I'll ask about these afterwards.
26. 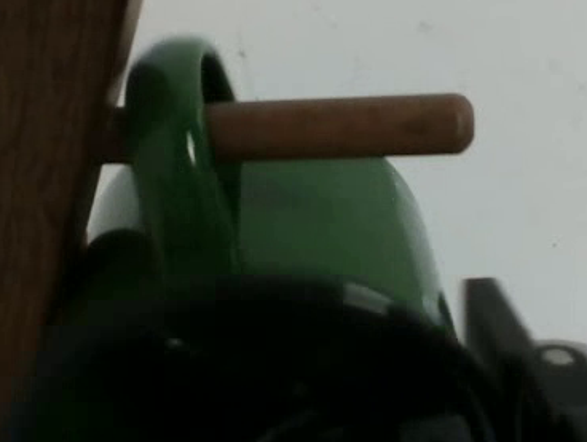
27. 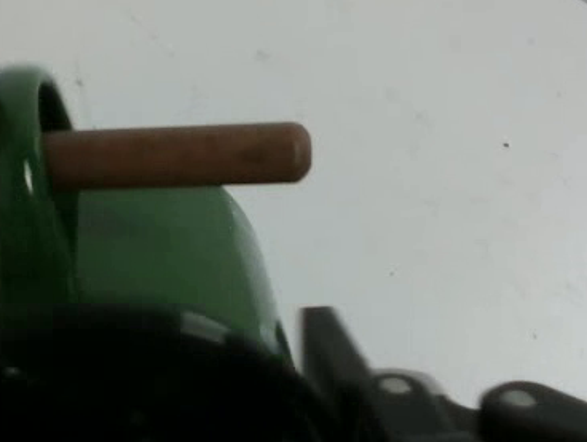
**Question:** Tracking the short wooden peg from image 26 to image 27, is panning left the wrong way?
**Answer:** no

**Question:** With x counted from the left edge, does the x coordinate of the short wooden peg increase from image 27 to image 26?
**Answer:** yes

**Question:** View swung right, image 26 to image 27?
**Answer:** yes

